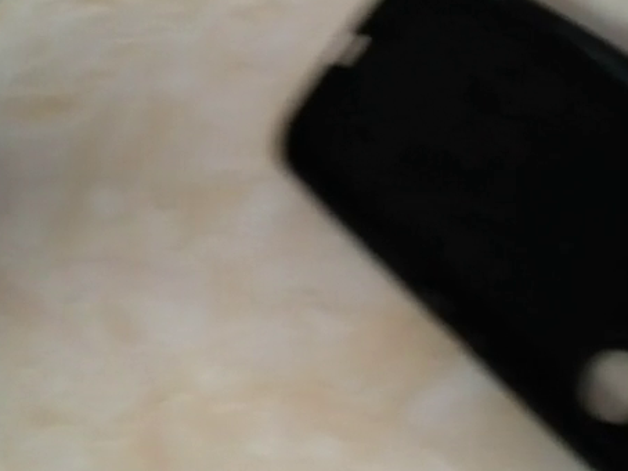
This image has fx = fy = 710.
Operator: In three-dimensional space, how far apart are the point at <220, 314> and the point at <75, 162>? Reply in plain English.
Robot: 105 mm
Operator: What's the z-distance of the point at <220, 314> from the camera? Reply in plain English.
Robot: The depth is 218 mm.
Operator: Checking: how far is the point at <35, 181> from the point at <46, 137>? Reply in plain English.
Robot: The distance is about 20 mm.
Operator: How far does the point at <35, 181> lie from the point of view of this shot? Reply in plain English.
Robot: Depth: 292 mm.
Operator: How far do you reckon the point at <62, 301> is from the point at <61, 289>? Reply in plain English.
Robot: Roughly 5 mm in a straight line.
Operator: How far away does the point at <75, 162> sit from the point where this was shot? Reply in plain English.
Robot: Roughly 278 mm.
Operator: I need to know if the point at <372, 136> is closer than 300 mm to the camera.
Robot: yes
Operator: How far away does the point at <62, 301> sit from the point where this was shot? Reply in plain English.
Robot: Its depth is about 264 mm.
